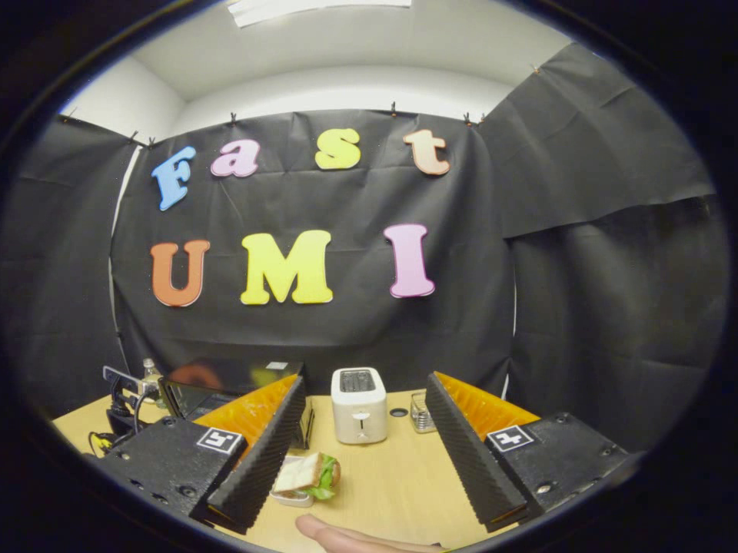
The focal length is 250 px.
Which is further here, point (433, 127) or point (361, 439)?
point (433, 127)

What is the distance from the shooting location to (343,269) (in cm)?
86.5

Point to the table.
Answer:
(391, 484)

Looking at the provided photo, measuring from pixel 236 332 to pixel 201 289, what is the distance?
238 mm

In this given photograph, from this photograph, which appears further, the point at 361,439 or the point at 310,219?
the point at 310,219

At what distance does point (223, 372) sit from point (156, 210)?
872mm

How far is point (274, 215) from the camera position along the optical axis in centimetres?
86.6

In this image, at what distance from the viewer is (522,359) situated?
31.18 inches

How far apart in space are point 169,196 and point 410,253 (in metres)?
1.084

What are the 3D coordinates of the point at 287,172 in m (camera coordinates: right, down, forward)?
(-0.329, -0.488, 0.885)

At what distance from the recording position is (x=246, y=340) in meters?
0.795

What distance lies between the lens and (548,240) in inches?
26.65

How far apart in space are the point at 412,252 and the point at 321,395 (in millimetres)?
685

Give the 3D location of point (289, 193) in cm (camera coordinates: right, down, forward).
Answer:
(-30.8, -37.5, 87.9)

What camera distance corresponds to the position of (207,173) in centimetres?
83.4

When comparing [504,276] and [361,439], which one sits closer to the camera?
[361,439]

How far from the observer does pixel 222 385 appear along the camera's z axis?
408 millimetres

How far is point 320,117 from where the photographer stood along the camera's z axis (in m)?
0.922
